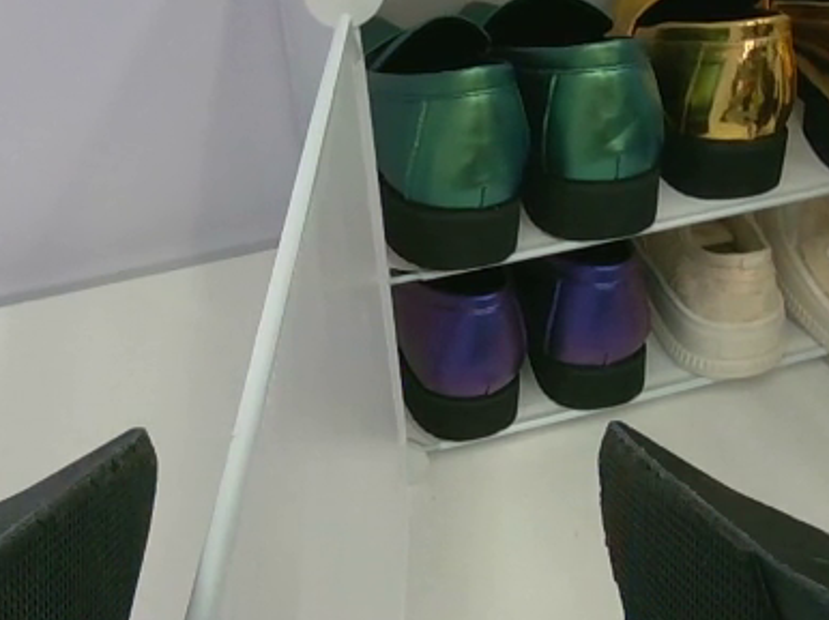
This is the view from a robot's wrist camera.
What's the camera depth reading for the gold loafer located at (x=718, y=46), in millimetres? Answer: The gold loafer located at (x=718, y=46) sits about 460 mm away.
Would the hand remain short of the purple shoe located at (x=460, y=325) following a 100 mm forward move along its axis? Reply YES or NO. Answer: YES.
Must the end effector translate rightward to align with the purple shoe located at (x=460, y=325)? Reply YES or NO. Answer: YES.
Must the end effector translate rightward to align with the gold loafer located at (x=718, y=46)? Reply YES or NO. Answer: YES.
